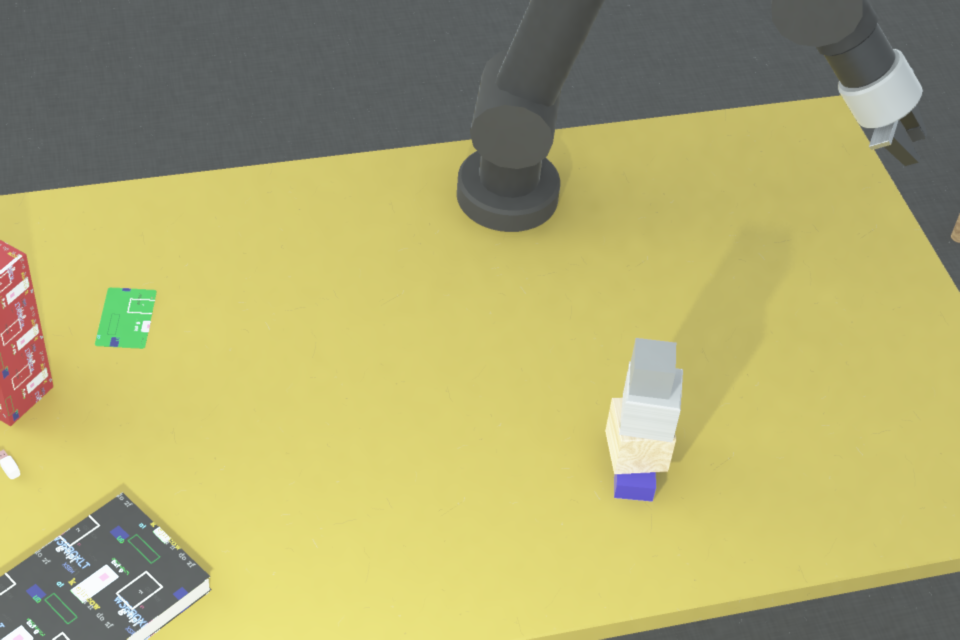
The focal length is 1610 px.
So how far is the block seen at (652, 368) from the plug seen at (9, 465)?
Around 0.64 metres.
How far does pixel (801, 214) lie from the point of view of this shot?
Around 1.93 metres.
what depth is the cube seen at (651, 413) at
That's 1.56 metres.
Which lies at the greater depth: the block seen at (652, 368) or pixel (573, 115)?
pixel (573, 115)
